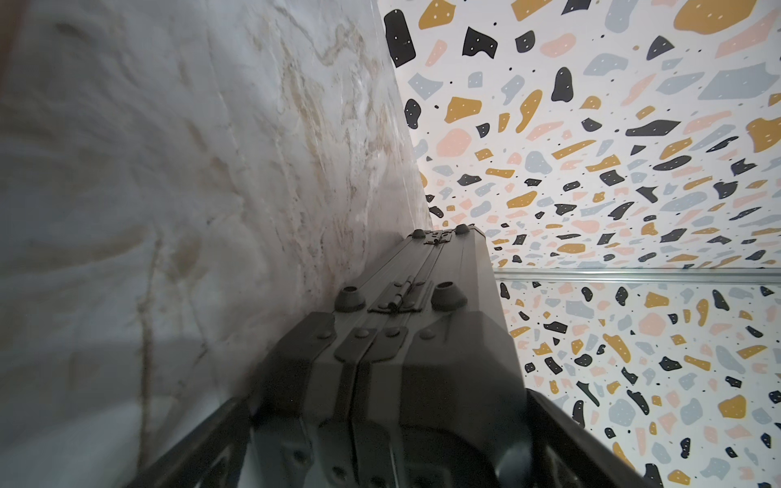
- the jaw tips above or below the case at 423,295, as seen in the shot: below
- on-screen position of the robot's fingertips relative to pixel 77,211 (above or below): below
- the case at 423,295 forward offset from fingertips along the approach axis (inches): 2.3
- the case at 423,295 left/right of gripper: right
